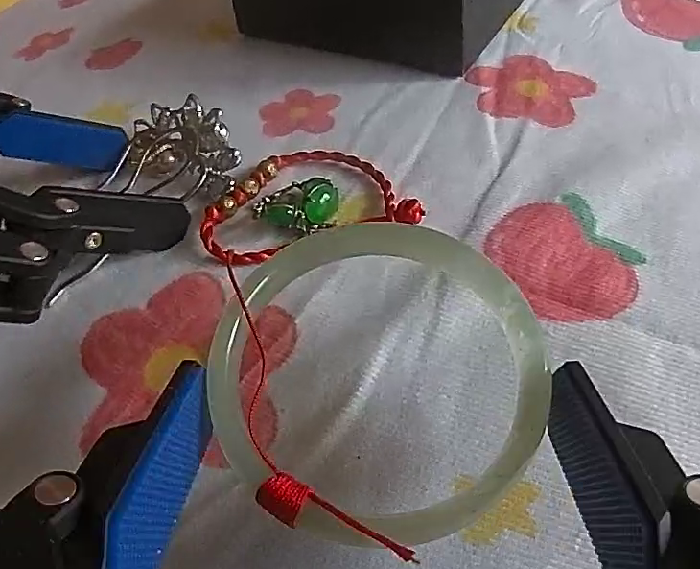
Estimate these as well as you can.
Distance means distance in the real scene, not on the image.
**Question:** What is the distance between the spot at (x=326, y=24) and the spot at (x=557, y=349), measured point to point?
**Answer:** About 18.2cm

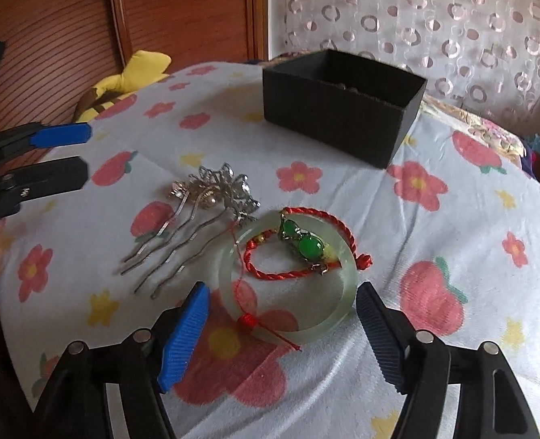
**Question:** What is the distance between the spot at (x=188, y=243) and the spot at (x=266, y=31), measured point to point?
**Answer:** About 233.8cm

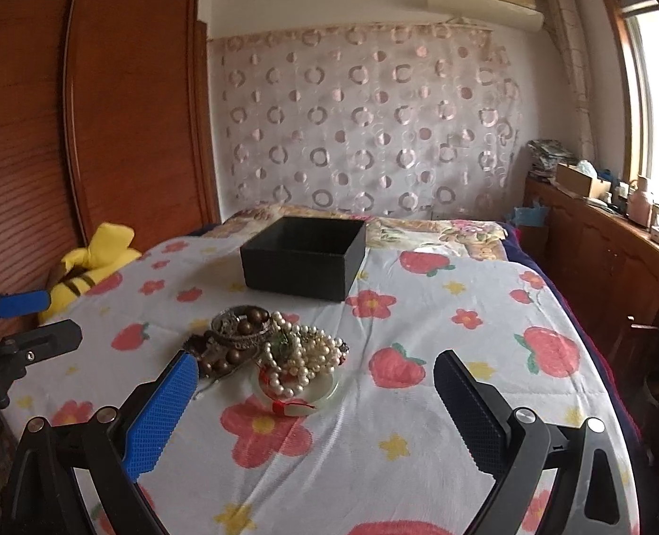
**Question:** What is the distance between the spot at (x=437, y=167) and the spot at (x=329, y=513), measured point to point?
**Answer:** About 212.0cm

